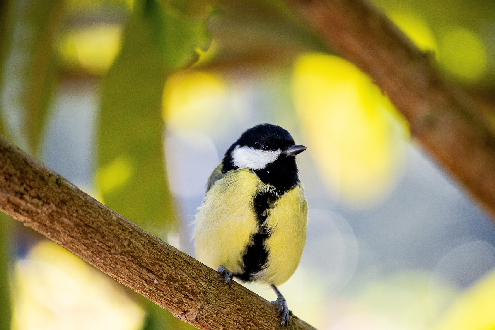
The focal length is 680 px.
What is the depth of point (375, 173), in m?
0.34
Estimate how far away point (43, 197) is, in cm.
19.2
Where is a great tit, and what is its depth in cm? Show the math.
Pixel: (255, 211)
Opposite edges: (262, 123), (280, 326)
Size in the image = sqrt((280 - 262)**2 + (326 - 123)**2) = 204 px
True size ~ 8.1 cm
Distance = focal length * true size / size in the image = 680 * 8.1 / 204 = 27.0 cm
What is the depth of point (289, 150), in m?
0.29
